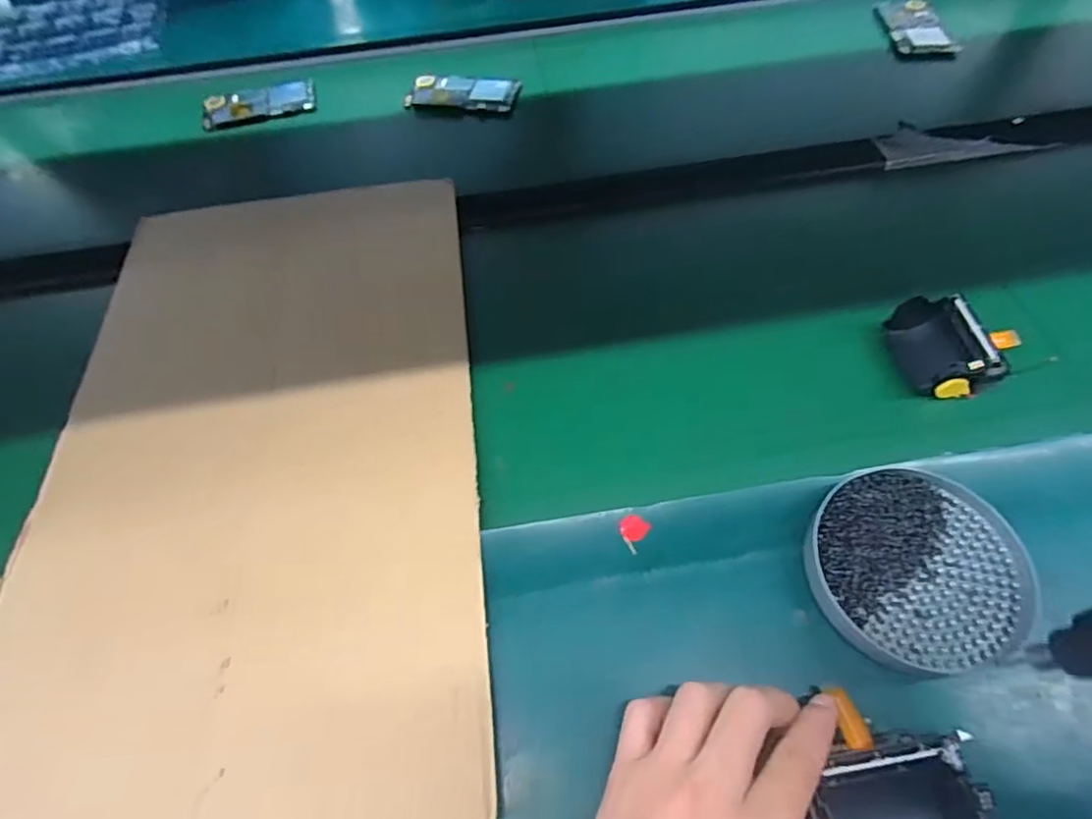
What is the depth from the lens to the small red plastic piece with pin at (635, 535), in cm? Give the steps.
Edge pixels: (650, 523), (631, 553)
Actual size parallel to the image plane: about 2.2 cm
Size in the image = sqrt((650 - 631)^2 + (553 - 523)^2) = 36 px
Focal length: about 590 px
Depth = focal length * actual size / size in the image = 590 * 2.2 / 36 = 36.1 cm
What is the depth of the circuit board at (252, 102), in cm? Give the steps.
Edge pixels: (202, 115), (316, 93)
Actual size parallel to the image plane: about 13.0 cm
Size in the image = sqrt((316 - 202)^2 + (115 - 93)^2) = 116 px
Depth = focal length * actual size / size in the image = 590 * 13.0 / 116 = 66.1 cm
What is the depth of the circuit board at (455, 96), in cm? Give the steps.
Edge pixels: (410, 90), (518, 97)
Actual size parallel to the image plane: about 12.0 cm
Size in the image = sqrt((518 - 410)^2 + (97 - 90)^2) = 108 px
Depth = focal length * actual size / size in the image = 590 * 12.0 / 108 = 65.6 cm
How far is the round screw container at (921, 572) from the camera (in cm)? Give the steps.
Edge pixels: (804, 569), (1034, 569)
Actual size parallel to the image plane: about 13.3 cm
Size in the image = 1034 - 804 = 230 px
Depth = focal length * actual size / size in the image = 590 * 13.3 / 230 = 34.1 cm
